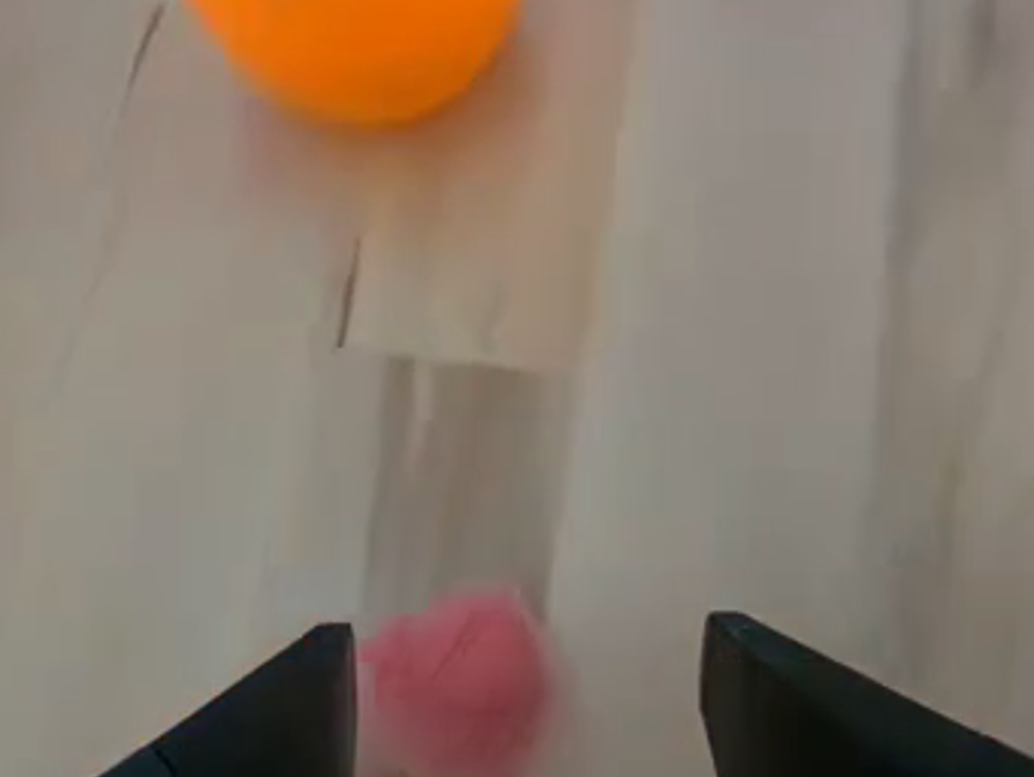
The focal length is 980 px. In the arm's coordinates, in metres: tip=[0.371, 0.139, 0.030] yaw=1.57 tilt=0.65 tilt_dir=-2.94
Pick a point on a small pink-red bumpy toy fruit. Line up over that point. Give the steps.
Small pink-red bumpy toy fruit: pixel (461, 660)
Spot straight below the gripper: (537, 686)
Offset right in the image ≈ -0.010 m
Offset up in the image ≈ 0.003 m
Image right, in the arm's axes = (cos(yaw), sin(yaw)) = (cos(1.57), sin(1.57)) = (0.001, 1.000)
Image up, in the arm's axes = (-sin(yaw), cos(yaw)) = (-1.000, 0.001)
Move = offset right * image right + offset up * image up = -0.010 * (0.001, 1.000) + 0.003 * (-1.000, 0.001) = (-0.003, -0.010) m
Goal = tip + move = (0.371, 0.139) + (-0.003, -0.010) = (0.368, 0.129) m
Length of the move = sqrt((-0.003)^2 + (-0.010)^2) = 0.010 m
Lined up before moving (within 0.02 m)? 0.010 < 0.02, so yes
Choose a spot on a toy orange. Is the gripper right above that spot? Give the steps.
Toy orange: pixel (358, 22)
Spot straight below the gripper: (537, 686)
Offset right in the image ≈ -0.019 m
Offset up in the image ≈ 0.086 m
Image right, in the arm's axes = (cos(yaw), sin(yaw)) = (cos(1.57), sin(1.57)) = (0.001, 1.000)
Image up, in the arm's axes = (-sin(yaw), cos(yaw)) = (-1.000, 0.001)
Move = offset right * image right + offset up * image up = -0.019 * (0.001, 1.000) + 0.086 * (-1.000, 0.001) = (-0.086, -0.019) m
Goal = tip + move = (0.371, 0.139) + (-0.086, -0.019) = (0.285, 0.120) m
Length of the move = sqrt((-0.086)^2 + (-0.019)^2) = 0.088 m
Lined up (within 0.02 m)? 0.088 >= 0.02, so no
